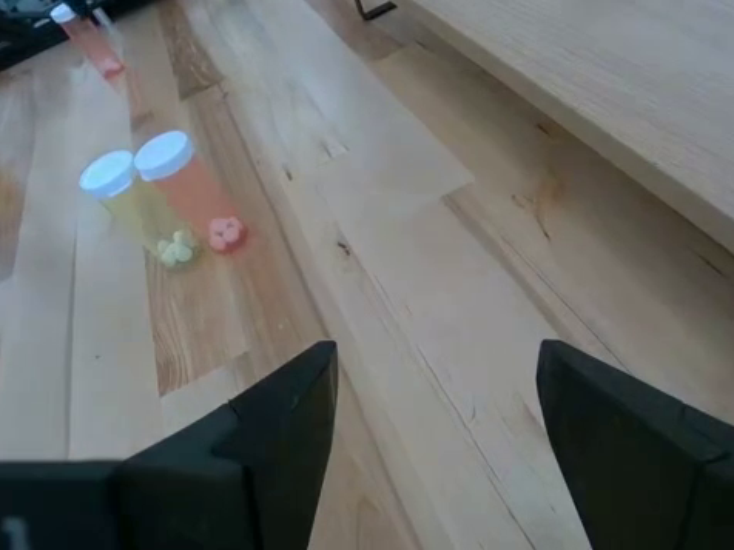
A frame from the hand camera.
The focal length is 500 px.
The scene depth at pixel <558, 387> is 4 inches.
Of pixel <54, 301> and pixel <696, 124>, the one nearer the lens is pixel <696, 124>.
Of pixel <150, 236> and pixel <34, 137>, the one with the larger depth is pixel <34, 137>.
